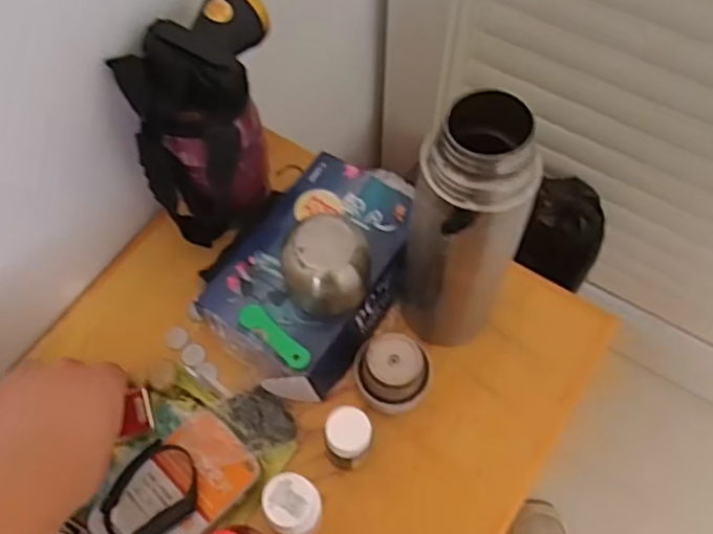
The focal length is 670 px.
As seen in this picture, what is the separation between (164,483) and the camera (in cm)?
44.5

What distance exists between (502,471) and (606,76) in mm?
484

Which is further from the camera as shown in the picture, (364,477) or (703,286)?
(703,286)

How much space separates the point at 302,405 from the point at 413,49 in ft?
1.41

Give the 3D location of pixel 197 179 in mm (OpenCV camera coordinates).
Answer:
(-116, -64, 486)

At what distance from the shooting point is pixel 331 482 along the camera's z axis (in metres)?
0.46

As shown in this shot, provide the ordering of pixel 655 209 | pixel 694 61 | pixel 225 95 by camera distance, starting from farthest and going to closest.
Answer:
1. pixel 655 209
2. pixel 694 61
3. pixel 225 95

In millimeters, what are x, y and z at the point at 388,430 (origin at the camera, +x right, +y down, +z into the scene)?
(23, 117, 480)

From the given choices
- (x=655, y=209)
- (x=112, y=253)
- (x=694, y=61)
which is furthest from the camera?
(x=655, y=209)

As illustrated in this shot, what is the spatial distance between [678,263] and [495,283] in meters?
0.56

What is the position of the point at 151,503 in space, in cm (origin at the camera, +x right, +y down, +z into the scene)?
(-13.6, 15.6, 43.7)

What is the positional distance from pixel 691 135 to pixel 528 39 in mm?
202

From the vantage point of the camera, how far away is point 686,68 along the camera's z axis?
0.70 metres

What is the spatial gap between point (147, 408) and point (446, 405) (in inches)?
8.47

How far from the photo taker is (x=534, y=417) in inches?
19.18

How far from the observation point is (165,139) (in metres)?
0.46

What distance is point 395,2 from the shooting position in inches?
27.77

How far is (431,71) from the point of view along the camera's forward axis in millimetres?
744

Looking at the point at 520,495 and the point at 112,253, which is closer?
the point at 520,495

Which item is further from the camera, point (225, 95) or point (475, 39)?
point (475, 39)

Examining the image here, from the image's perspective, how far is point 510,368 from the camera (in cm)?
50.9

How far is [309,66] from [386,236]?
386mm

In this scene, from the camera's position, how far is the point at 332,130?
2.756 ft
